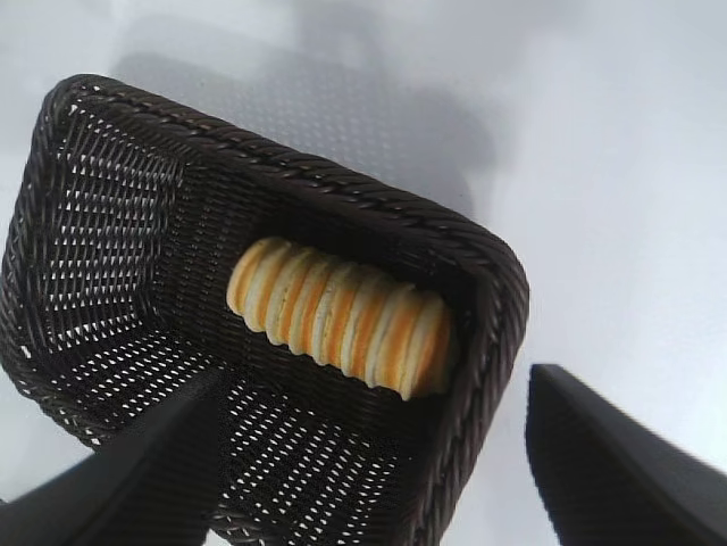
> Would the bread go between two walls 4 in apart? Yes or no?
Yes.
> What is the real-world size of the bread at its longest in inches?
5.2 in.
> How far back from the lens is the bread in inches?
11.8 in.
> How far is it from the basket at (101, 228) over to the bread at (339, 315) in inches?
6.4 in.
